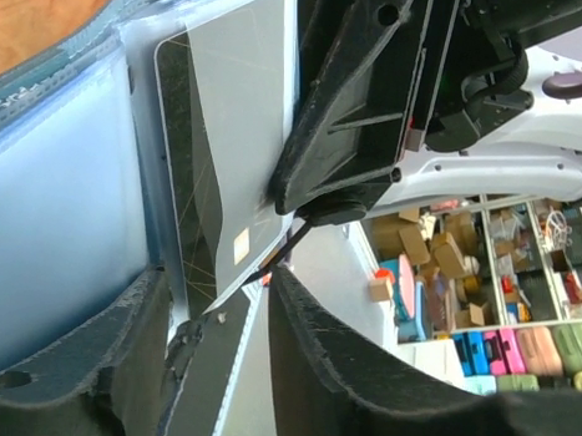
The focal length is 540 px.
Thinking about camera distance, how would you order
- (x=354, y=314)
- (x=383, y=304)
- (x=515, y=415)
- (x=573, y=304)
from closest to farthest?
(x=515, y=415) < (x=354, y=314) < (x=383, y=304) < (x=573, y=304)

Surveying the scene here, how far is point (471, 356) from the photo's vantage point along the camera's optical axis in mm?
4081

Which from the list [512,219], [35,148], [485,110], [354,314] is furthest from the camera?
[512,219]

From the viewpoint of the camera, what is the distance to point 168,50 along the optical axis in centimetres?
11.7

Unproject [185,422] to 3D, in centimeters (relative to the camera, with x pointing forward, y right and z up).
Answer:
(38.2, -7.7, -14.7)

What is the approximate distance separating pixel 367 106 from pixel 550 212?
4913 millimetres

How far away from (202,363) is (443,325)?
3983 millimetres

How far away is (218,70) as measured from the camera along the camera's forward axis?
5.25 inches

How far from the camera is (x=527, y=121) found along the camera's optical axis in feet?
1.272

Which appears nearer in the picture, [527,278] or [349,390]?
[349,390]

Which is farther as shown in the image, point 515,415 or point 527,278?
point 527,278

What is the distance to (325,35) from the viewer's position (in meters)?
0.208

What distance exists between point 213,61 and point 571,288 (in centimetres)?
471.8

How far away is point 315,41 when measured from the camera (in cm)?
20.4

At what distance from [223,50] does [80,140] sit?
48 mm

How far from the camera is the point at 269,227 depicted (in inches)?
7.29

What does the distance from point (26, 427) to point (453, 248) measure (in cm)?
468.3

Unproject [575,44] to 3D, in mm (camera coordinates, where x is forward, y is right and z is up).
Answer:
(678, 333, 206)

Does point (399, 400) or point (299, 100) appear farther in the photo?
point (299, 100)

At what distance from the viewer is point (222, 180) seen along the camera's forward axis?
0.151 m

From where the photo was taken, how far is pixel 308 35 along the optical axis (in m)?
0.202

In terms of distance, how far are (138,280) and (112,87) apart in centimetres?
4.4

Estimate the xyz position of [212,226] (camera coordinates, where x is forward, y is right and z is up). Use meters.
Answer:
(0.153, -0.023, -0.002)
